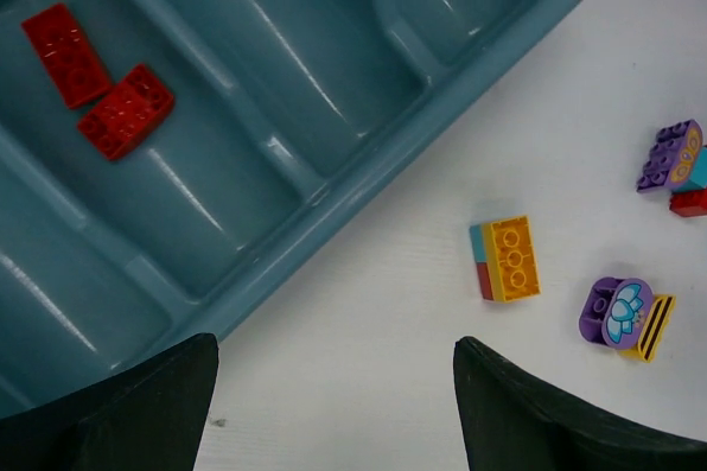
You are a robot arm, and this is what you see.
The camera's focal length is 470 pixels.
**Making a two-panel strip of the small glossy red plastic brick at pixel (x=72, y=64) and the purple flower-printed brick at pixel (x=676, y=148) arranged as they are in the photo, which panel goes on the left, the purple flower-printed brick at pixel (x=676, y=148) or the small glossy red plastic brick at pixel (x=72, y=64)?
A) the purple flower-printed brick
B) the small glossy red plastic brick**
B

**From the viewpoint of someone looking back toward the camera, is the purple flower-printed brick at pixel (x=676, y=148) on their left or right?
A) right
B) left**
B

